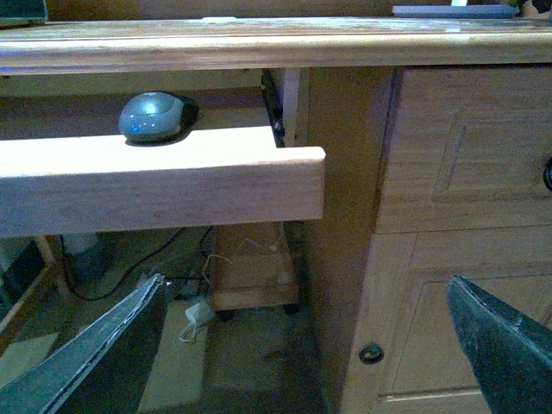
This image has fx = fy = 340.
the dark grey mouse from gripper fingertips: 0.219 meters
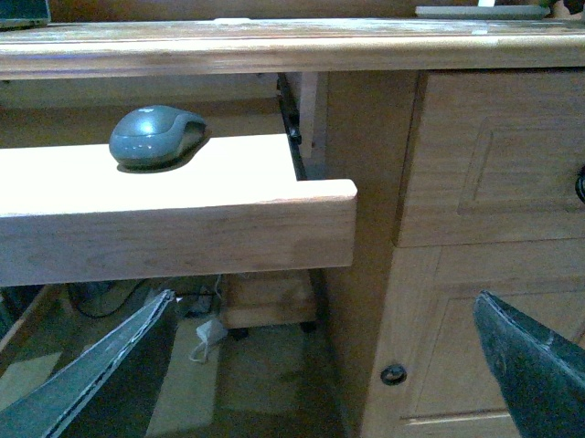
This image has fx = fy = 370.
the dark grey mouse from gripper fingertips: 0.213 meters
